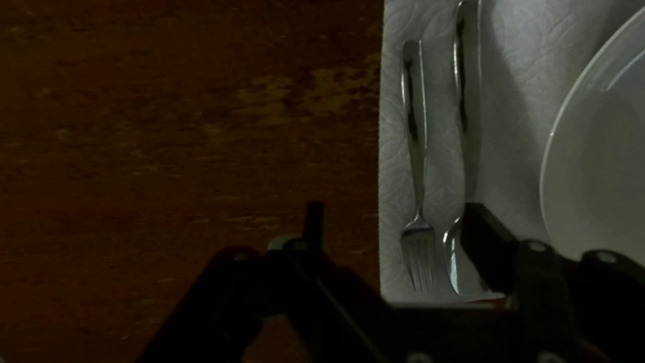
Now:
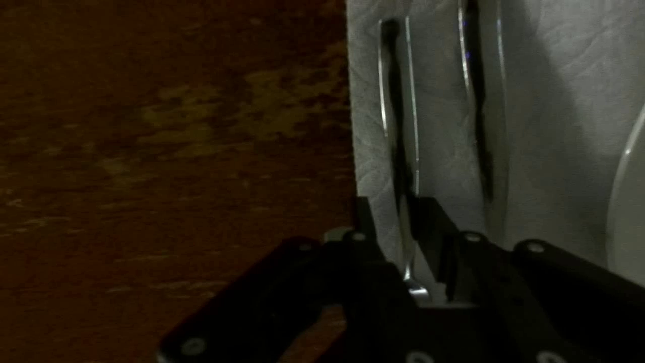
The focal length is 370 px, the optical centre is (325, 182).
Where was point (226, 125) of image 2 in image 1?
[294, 104]
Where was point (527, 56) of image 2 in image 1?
[495, 68]
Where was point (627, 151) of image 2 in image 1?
[551, 134]
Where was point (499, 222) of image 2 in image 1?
[472, 179]
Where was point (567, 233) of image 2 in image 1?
[516, 189]
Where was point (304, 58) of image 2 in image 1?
[352, 62]
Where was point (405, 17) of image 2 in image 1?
[419, 40]
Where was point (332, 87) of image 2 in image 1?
[368, 82]
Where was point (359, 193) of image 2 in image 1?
[379, 156]
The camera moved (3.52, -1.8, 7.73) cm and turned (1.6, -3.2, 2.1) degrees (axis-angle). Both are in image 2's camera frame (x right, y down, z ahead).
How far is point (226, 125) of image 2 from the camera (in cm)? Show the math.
In image 1: (294, 104)
Lens distortion: small
Without the rotation = (294, 104) rotated by (-1.6, 3.2, -2.1) degrees = (312, 116)
Shift in x = 312 - 226 = 86 px
Pixels from centre = 312 - 325 = -13 px
Depth = (focal length × move right - pixels from centre × move ahead) / shift = (370 × 3.52 - (-13) × 7.73) / 86 = (1302.4 - (-100.49)) / 86 = 1402.89 / 86 = 16.3 cm
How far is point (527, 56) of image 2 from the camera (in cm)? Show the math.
In image 1: (495, 68)
Lens distortion: small
Without the rotation = (495, 68) rotated by (-1.6, 3.2, -2.1) degrees = (515, 70)
Shift in y = 70 - 56 = 14 px
Pixels from centre = 70 - 182 = -112 px
Depth = (focal length × move down - pixels from centre × move ahead) / shift = (370 × (-1.8) - (-112) × 7.73) / 14 = (-666 - (-865.76)) / 14 = 199.76 / 14 = 14.3 cm
